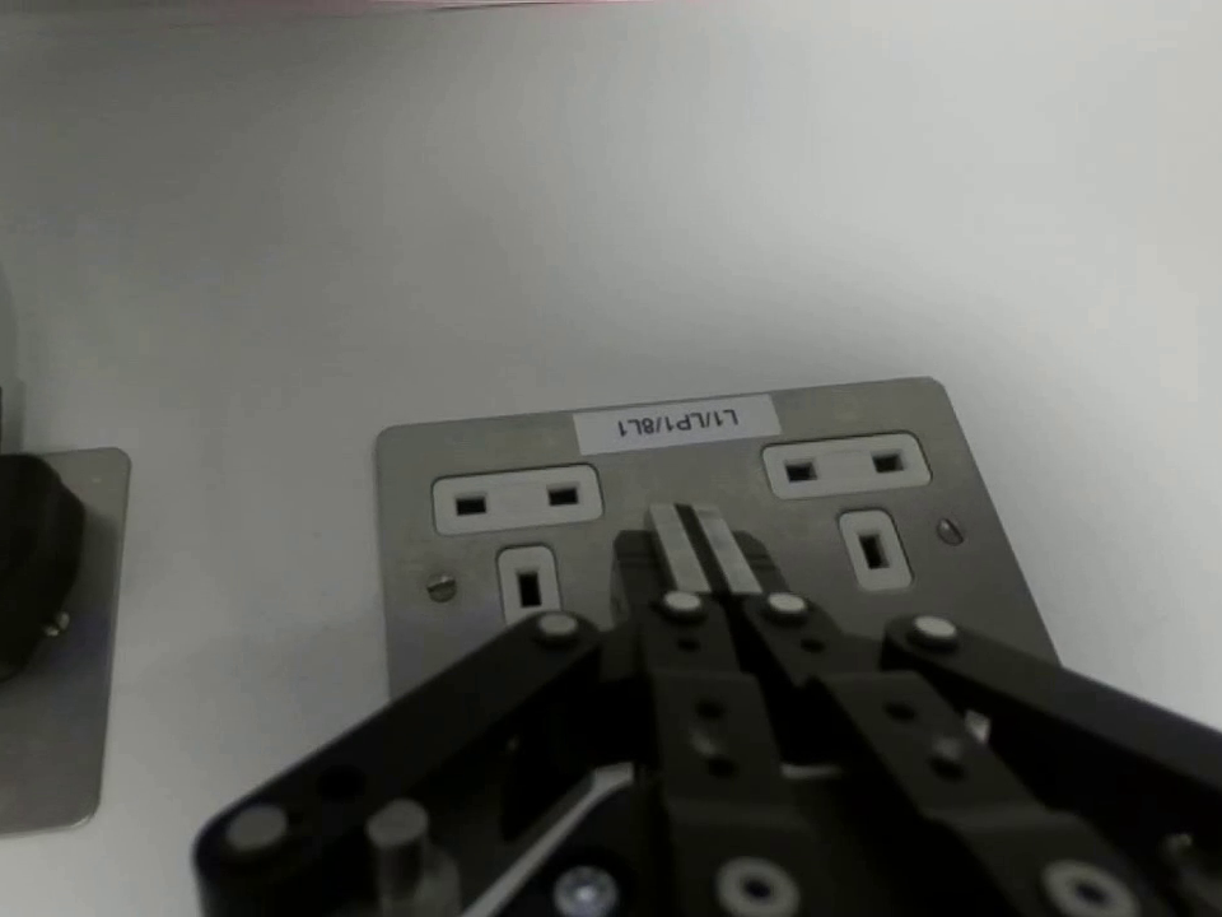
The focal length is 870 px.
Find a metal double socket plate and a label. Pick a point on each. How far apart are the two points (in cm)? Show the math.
Metal double socket plate: at (675, 454), depth: about 21.6 cm
Label: at (721, 418), depth: about 22.1 cm
Offset in the image plane: about 1.5 cm
Depth offset = 22.1 - 21.6 = 0.5 cm
Straight-line distance = sqrt(offset in the image plane^2 + depth offset^2) = sqrt(1.5^2 + 0.5^2) = 1.6 cm
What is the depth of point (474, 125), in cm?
26.7
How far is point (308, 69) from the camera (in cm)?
27.6
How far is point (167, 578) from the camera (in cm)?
19.8
